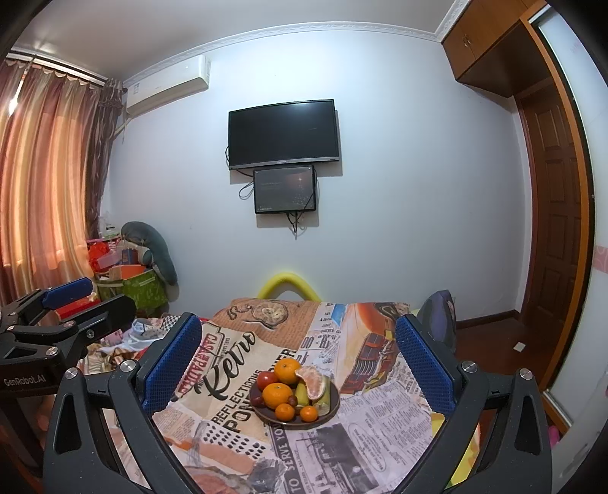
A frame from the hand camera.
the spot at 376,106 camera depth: 1.34 m
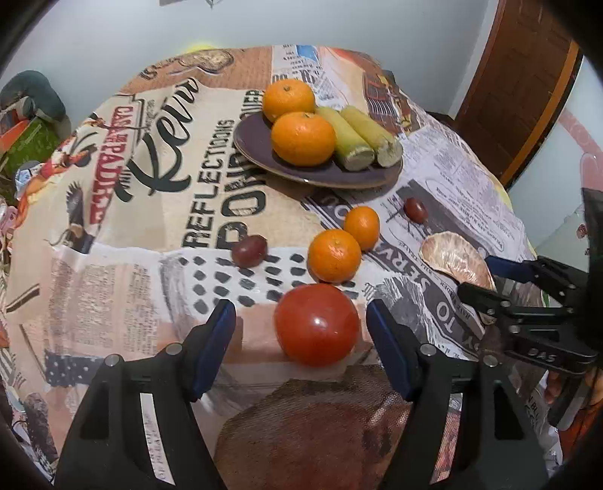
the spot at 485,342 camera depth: 0.14 m
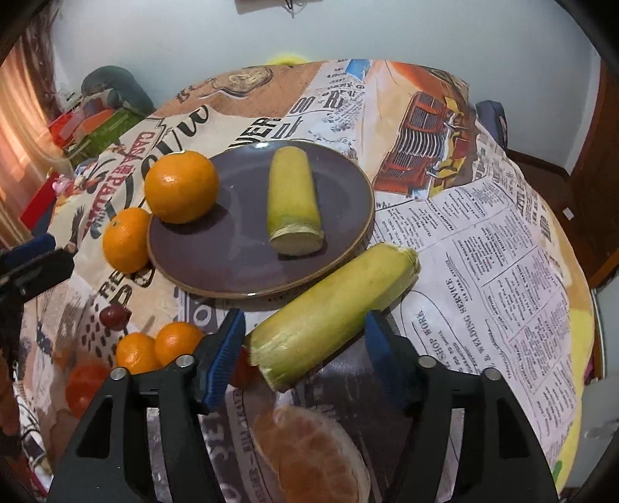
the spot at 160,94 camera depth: 1.03 m
